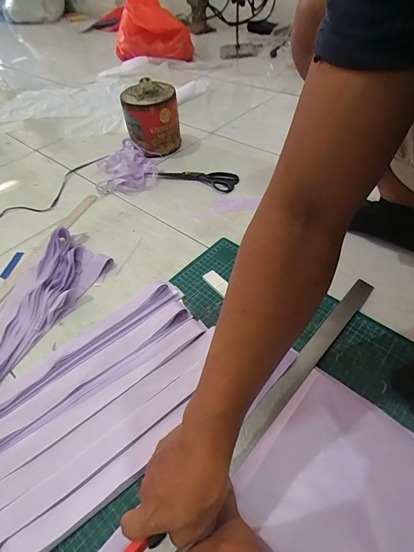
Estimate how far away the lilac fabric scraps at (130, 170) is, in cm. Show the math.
Edges: (97, 165), (156, 166)
True size ~ 16.3 cm
Apparent size = sqrt((156 - 97)**2 + (166 - 165)**2) = 59 px
Focal length ~ 310 px
Depth = focal length * true size / apparent size = 310 * 16.3 / 59 = 85.6 cm
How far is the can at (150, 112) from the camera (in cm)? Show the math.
Edges: (149, 77), (149, 157)
True size ~ 22.6 cm
Apparent size = 157 - 77 = 80 px
Depth = focal length * true size / apparent size = 310 * 22.6 / 80 = 87.6 cm
